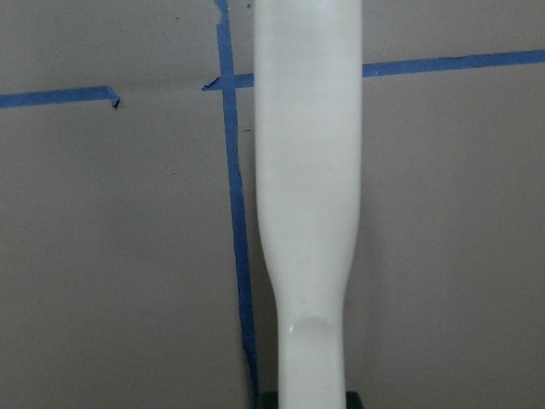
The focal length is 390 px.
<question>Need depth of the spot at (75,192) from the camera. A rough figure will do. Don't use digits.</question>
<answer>Two hundred ninety-one millimetres</answer>
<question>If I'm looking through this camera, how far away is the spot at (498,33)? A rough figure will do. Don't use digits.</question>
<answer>Three hundred four millimetres</answer>
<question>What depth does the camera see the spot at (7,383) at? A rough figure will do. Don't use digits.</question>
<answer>Two hundred eighty-two millimetres</answer>
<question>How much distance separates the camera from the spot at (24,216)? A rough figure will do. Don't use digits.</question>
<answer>Two hundred eighty-nine millimetres</answer>
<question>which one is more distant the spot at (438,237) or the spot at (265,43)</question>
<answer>The spot at (438,237)</answer>
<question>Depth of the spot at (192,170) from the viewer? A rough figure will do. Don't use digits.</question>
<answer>Two hundred ninety-four millimetres</answer>
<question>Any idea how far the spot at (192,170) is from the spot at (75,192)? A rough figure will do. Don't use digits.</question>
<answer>Eighty-seven millimetres</answer>
